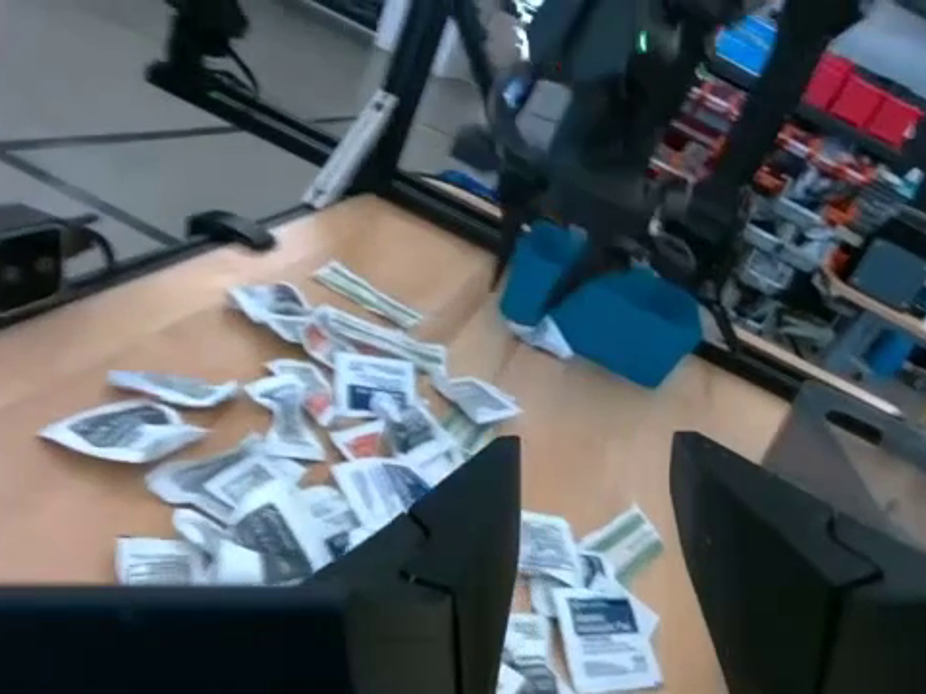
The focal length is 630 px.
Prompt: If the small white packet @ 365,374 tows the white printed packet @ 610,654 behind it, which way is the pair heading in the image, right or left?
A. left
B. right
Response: A

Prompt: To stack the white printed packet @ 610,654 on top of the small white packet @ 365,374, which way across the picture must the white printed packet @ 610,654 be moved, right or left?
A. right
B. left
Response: B

